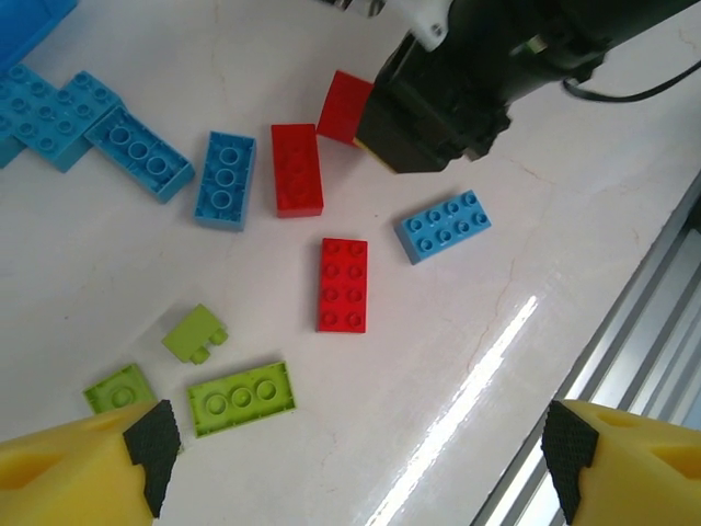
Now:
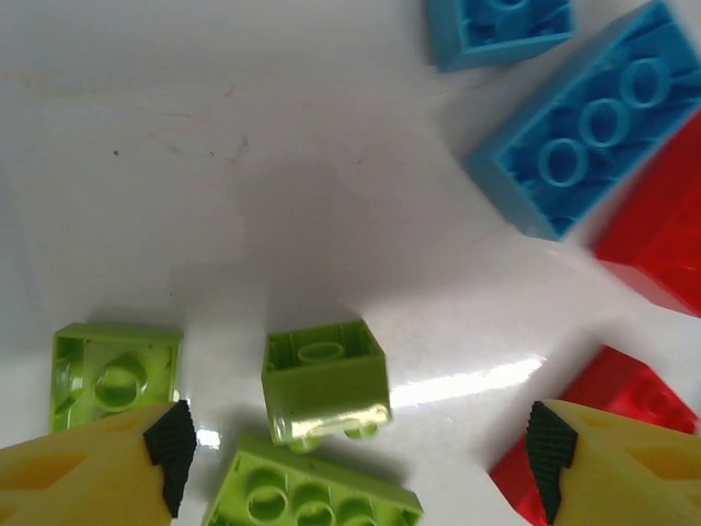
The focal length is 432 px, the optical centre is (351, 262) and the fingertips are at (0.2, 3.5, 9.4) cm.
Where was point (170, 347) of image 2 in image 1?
[136, 373]
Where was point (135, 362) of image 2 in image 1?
[125, 387]
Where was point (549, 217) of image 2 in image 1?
[232, 218]
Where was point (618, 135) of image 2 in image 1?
[235, 176]
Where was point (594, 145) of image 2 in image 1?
[229, 185]
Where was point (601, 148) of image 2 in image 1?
[232, 184]
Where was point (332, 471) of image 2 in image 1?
[240, 375]
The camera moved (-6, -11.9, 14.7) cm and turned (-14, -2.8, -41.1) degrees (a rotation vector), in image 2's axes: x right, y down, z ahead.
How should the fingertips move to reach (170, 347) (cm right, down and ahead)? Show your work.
Match in image 1: (136, 373)
Lens distortion: small
Corrected for the turn = (136, 373) rotated by (14, 2.8, 41.1) degrees = (175, 115)
Disparity in y = 115 - 347 = -232 px
Pixels from centre = 115 - 262 = -147 px
Depth = (focal length * move down - pixels from centre * move ahead) / disparity = (432 * (-11.9) - (-147) * 14.7) / (-232) = (-5140.8 - (-2160.9)) / (-232) = -2979.9 / (-232) = 12.8 cm
Right of the camera = (x - centre x) * depth / focal length = (170 - 351) * 12.8 / 432 = -5.4 cm
Down from the camera = (y - centre y) * depth / focal length = (347 - 262) * 12.8 / 432 = 2.5 cm
Offset = (right, down, depth) - fingertips = (-5.4, 2.5, 12.8) - (0.2, 3.5, 9.4) = (-5.6, -1.0, 3.4) cm
Between the fingers? no
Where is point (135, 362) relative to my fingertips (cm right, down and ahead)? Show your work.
Match in image 1: (125, 387)
Lens distortion: small
Corrected for the turn = (125, 387) rotated by (14, 2.8, 41.1) degrees = (159, 119)
Disparity in y = 119 - 362 = -243 px
Pixels from centre = 119 - 262 = -143 px
Depth = (focal length * move down - pixels from centre * move ahead) / disparity = (432 * (-11.9) - (-143) * 14.7) / (-243) = (-5140.8 - (-2102.1)) / (-243) = -3038.7 / (-243) = 12.5 cm
Right of the camera = (x - centre x) * depth / focal length = (135 - 351) * 12.5 / 432 = -6.2 cm
Down from the camera = (y - centre y) * depth / focal length = (362 - 262) * 12.5 / 432 = 2.9 cm
Offset = (right, down, depth) - fingertips = (-6.2, 2.9, 12.5) - (0.2, 3.5, 9.4) = (-6.4, -0.6, 3.1) cm
Between the fingers? no
